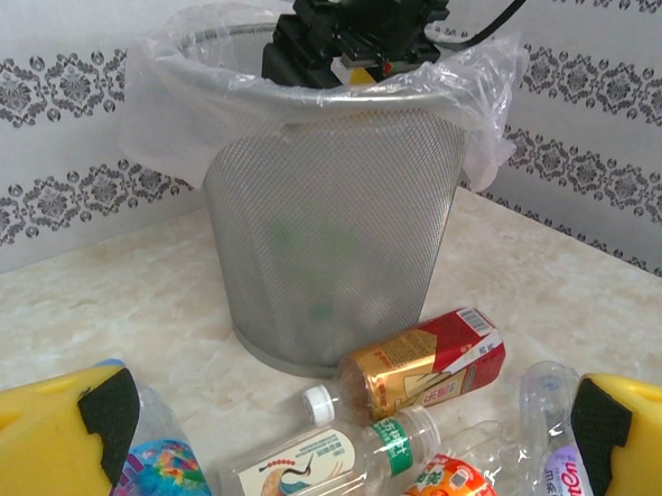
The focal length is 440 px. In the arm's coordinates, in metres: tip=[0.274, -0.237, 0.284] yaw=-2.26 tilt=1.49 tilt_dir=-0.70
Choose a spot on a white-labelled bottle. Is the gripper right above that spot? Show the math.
White-labelled bottle: pixel (325, 451)
Going straight down, the gripper lands: below the image
Error right in the image ≈ -0.004 m
Error up in the image ≈ 0.117 m
Image right, in the arm's axes = (cos(yaw), sin(yaw)) = (cos(-2.26), sin(-2.26)) = (-0.636, -0.772)
Image up, in the arm's axes = (-sin(yaw), cos(yaw)) = (0.772, -0.636)
Move = error right * image right + error up * image up = -0.004 * (-0.636, -0.772) + 0.117 * (0.772, -0.636) = (0.093, -0.071) m
Target = tip + move = (0.274, -0.237) + (0.093, -0.071) = (0.367, -0.308) m
Distance to move = sqrt(0.093^2 + (-0.071)^2) = 0.117 m
Lined up (within 0.02 m)? 0.117 >= 0.02, so no
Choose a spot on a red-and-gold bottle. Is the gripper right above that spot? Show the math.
Red-and-gold bottle: pixel (430, 367)
Going straight down, the gripper lands: below the image
Error right in the image ≈ 0.079 m
Error up in the image ≈ 0.193 m
Image right, in the arm's axes = (cos(yaw), sin(yaw)) = (cos(-2.26), sin(-2.26)) = (-0.636, -0.772)
Image up, in the arm's axes = (-sin(yaw), cos(yaw)) = (0.772, -0.636)
Move = error right * image right + error up * image up = 0.079 * (-0.636, -0.772) + 0.193 * (0.772, -0.636) = (0.099, -0.184) m
Target = tip + move = (0.274, -0.237) + (0.099, -0.184) = (0.373, -0.421) m
Distance to move = sqrt(0.099^2 + (-0.184)^2) = 0.209 m
Lined up (within 0.02 m)? 0.209 >= 0.02, so no
